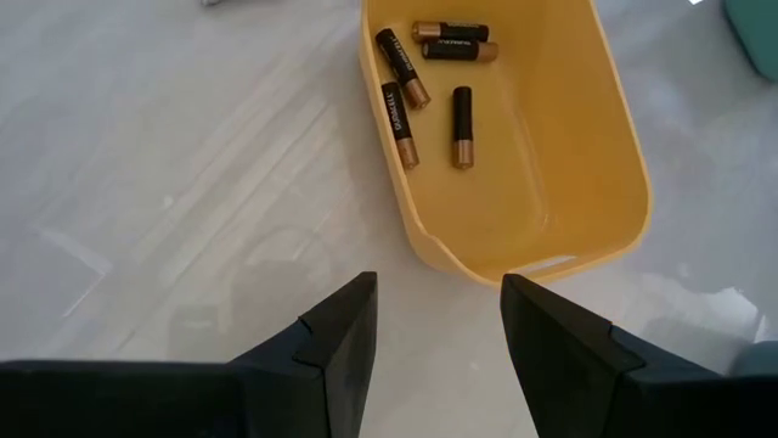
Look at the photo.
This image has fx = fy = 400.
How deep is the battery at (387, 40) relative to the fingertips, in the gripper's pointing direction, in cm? 12 cm
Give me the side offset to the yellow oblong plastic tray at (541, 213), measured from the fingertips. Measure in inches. Right by 3 in
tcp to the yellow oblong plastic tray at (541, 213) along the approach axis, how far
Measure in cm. 11 cm
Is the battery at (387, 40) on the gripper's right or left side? Left
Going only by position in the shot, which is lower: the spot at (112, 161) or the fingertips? The fingertips
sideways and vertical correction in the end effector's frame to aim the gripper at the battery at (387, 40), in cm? Left by 1 cm and up by 7 cm
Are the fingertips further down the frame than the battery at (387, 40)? Yes
